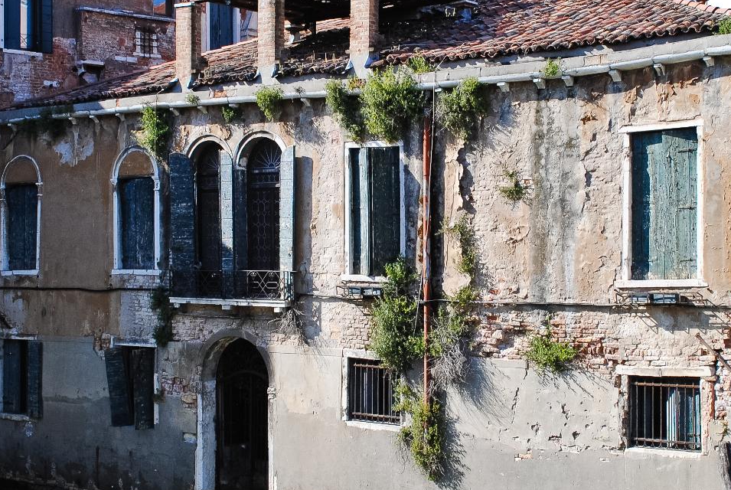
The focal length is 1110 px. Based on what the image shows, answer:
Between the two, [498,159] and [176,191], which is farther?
[176,191]

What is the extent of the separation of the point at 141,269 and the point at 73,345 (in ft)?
5.77

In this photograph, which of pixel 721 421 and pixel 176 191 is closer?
pixel 721 421

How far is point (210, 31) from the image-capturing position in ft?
66.6

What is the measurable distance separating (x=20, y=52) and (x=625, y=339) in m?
11.7

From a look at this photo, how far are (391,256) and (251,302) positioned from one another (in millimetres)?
2102

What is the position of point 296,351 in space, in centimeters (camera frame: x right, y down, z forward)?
(-87, 135, 1426)

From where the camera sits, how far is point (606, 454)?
1186 cm

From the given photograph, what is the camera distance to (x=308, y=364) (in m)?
14.1

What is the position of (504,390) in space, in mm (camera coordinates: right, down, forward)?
(1586, 1647, 12586)

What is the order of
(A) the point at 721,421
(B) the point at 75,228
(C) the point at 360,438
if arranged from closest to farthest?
1. (A) the point at 721,421
2. (C) the point at 360,438
3. (B) the point at 75,228

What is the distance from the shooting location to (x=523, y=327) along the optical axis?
12487 mm

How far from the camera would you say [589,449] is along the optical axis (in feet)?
39.3

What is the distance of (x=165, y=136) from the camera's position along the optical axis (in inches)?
606

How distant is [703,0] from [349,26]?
679 cm

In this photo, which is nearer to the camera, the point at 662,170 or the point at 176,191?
the point at 662,170

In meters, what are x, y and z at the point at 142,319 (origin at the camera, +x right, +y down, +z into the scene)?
(-3.10, 1.04, 15.67)

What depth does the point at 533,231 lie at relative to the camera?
1243 cm

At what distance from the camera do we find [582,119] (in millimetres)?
12078

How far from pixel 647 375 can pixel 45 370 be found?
30.5 ft

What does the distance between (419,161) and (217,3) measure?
724 cm

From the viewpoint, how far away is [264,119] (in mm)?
14559

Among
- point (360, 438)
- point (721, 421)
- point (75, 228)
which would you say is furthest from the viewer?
point (75, 228)
